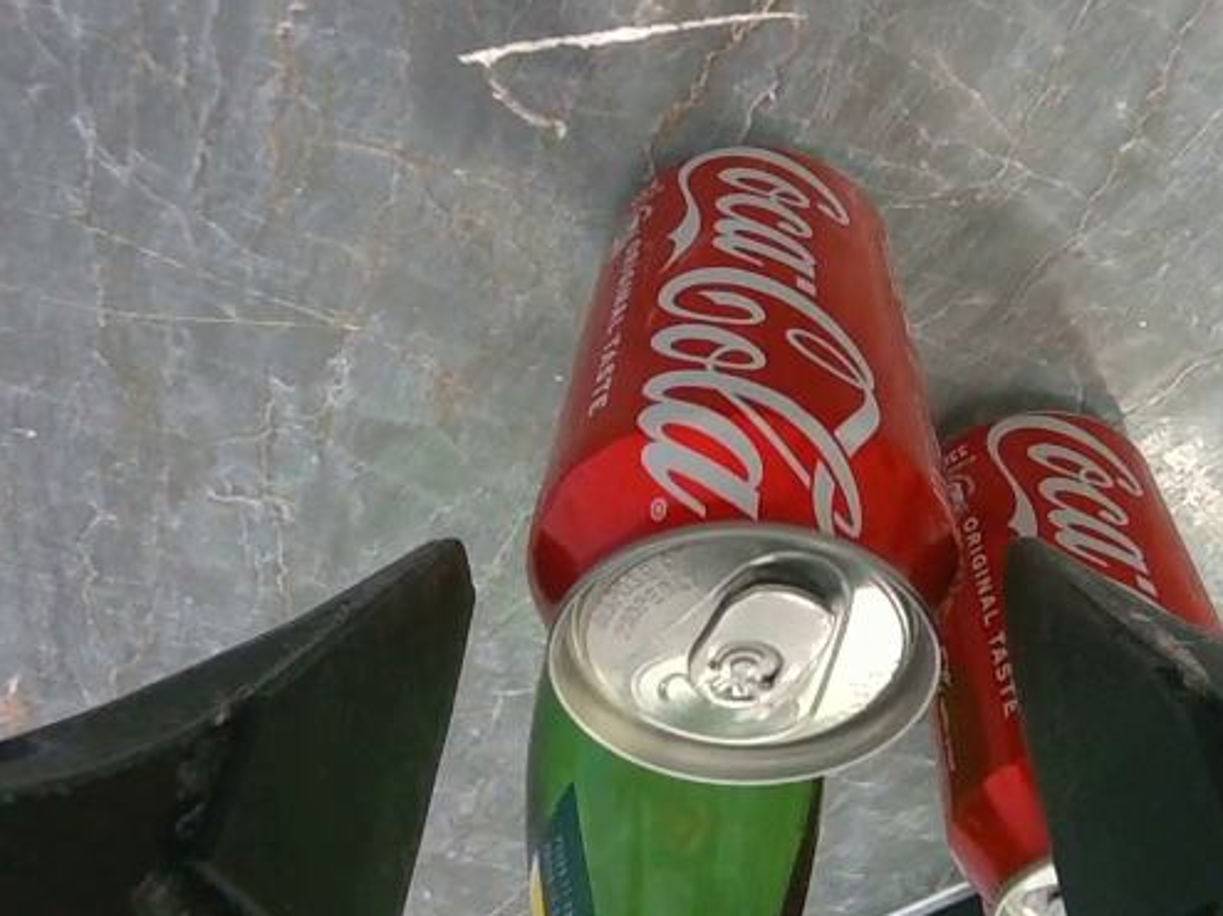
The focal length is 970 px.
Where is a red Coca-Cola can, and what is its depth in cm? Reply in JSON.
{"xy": [743, 399], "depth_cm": 12.7}
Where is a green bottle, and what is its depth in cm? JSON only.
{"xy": [667, 882], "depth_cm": 17.5}
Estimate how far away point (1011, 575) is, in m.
0.140
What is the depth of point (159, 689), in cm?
9.1
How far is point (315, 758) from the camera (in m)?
0.095
